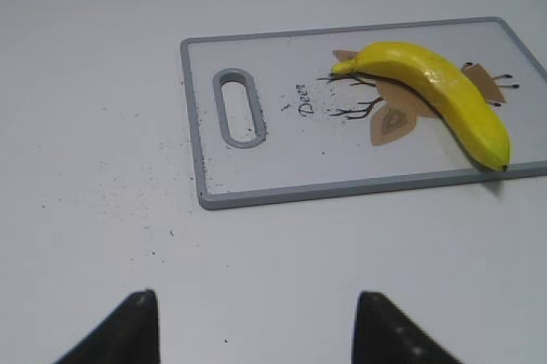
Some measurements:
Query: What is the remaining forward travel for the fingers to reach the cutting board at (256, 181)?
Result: 12.5 inches
